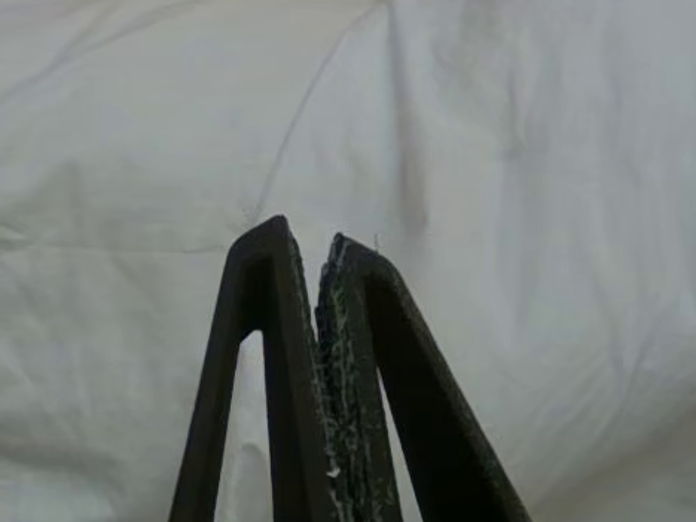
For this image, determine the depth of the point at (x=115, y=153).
The depth is 507 mm.

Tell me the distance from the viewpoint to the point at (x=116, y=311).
That's 496 mm.

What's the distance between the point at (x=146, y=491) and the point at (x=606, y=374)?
238 mm or so.

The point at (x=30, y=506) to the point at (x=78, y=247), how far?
I get 143 mm.

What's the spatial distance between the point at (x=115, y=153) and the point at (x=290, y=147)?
I'd say 94 mm.

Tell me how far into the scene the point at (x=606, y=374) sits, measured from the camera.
Close to 463 mm.

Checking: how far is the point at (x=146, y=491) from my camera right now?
493 mm or so.

